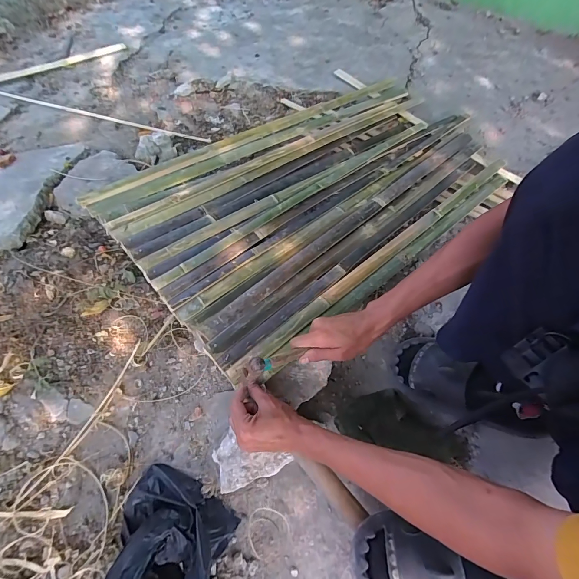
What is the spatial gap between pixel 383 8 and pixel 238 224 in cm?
150.7

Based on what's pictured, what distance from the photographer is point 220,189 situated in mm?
773

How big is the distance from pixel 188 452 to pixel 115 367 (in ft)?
0.71

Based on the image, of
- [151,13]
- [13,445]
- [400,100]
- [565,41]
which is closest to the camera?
[13,445]

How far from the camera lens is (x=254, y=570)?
0.51m

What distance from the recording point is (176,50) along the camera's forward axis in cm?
127.3

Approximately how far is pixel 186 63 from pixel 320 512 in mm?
1443

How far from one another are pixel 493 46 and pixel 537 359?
1.51 meters

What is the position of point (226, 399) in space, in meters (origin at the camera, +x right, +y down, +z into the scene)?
(-0.118, 0.206, 0.619)

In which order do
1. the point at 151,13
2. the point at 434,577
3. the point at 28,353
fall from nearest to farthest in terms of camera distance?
the point at 434,577 < the point at 28,353 < the point at 151,13

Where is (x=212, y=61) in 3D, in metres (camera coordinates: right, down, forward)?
(-0.281, -0.837, 1.209)

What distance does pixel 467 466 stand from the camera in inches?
22.84

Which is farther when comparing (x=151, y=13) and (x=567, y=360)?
(x=151, y=13)

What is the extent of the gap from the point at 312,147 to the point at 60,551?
0.96m

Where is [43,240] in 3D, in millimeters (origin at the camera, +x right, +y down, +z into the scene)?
(-546, -109, 732)

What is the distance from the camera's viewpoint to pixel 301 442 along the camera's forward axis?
0.48 meters

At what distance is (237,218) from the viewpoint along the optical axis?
28.98 inches

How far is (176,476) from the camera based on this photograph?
0.55 metres

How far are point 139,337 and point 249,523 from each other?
0.40 meters

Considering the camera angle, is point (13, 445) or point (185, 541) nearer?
point (185, 541)

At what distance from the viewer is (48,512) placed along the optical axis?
51.8 centimetres

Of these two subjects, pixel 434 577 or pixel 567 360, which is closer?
pixel 567 360

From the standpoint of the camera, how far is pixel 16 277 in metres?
0.64
